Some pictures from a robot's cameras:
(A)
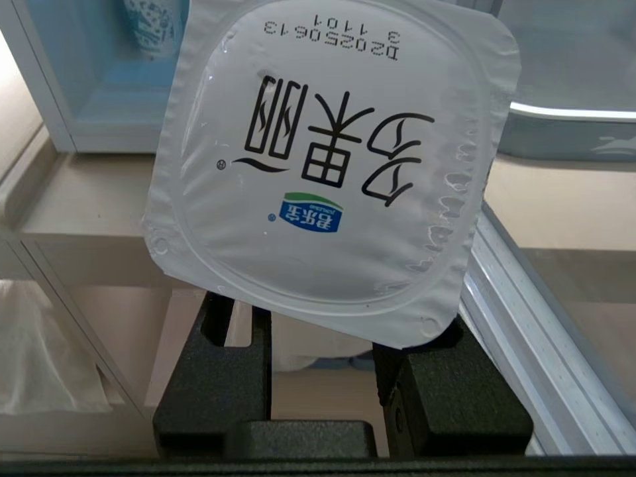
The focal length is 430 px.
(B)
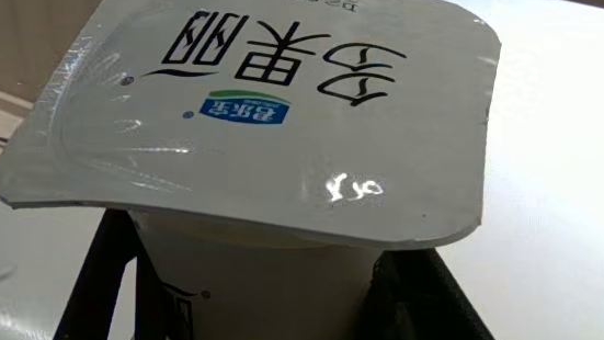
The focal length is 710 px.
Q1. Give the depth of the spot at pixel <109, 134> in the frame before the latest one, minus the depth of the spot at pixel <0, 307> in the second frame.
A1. 25.0 centimetres

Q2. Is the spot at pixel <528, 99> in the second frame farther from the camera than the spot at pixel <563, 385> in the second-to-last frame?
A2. yes

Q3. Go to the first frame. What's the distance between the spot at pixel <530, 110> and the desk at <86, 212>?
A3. 48.5 centimetres

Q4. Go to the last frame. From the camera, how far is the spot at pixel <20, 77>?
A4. 109.1 centimetres

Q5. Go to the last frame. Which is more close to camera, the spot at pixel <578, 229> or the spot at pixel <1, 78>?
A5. the spot at pixel <578, 229>

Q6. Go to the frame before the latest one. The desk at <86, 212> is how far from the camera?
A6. 41.8 centimetres

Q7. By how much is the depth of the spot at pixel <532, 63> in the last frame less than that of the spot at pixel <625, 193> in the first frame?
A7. 16.7 centimetres

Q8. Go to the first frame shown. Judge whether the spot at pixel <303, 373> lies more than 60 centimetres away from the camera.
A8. yes

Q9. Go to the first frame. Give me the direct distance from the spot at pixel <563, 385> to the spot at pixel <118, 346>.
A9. 62.5 centimetres

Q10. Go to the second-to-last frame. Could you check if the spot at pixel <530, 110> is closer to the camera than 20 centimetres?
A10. no

